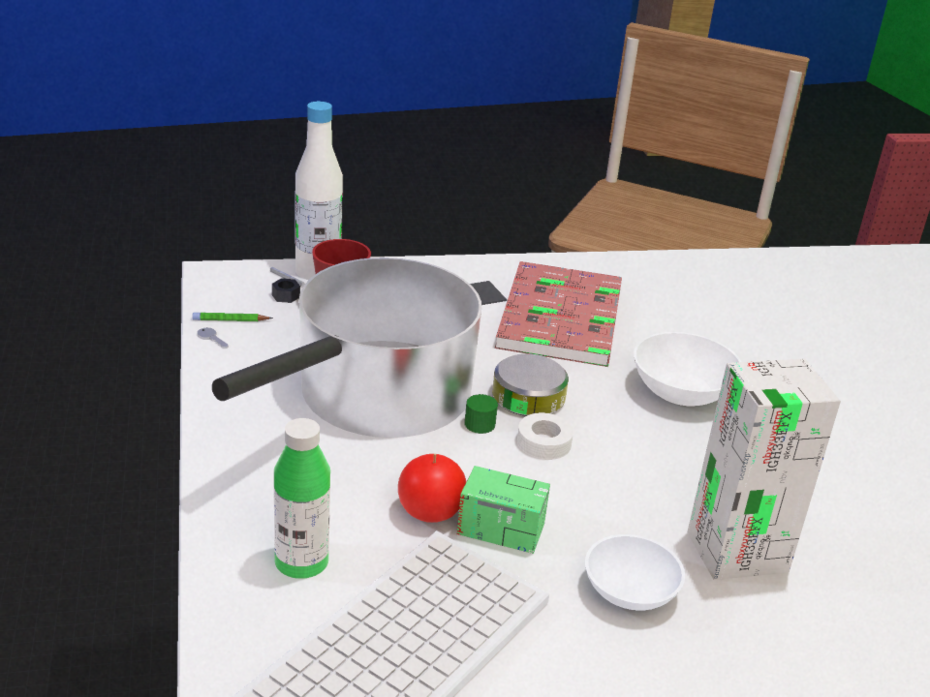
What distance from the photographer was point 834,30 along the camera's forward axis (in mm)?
5018

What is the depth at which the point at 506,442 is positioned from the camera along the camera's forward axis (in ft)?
4.160

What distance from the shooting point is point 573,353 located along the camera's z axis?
1416mm

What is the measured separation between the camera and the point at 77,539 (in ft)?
7.665

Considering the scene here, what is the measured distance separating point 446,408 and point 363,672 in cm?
37.5

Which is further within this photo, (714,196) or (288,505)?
(714,196)

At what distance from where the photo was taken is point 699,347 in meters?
1.408

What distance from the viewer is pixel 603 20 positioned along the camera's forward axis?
15.046 ft

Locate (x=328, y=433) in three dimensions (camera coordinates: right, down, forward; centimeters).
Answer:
(-14.7, 9.1, 125.8)

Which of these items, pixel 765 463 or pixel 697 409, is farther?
pixel 697 409

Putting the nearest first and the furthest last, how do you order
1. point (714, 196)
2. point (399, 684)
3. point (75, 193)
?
point (399, 684) < point (75, 193) < point (714, 196)

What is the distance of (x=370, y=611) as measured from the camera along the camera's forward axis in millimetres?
1016

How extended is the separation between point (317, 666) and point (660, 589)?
33.0 centimetres

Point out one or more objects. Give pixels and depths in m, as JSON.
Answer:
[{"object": "bottle", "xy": [301, 502], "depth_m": 1.020}]

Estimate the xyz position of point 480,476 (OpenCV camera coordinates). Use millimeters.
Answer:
(15, 124, 1131)

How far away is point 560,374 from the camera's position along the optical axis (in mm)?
1328

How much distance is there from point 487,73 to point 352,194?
3.345 feet

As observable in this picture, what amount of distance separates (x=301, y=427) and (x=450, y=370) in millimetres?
271
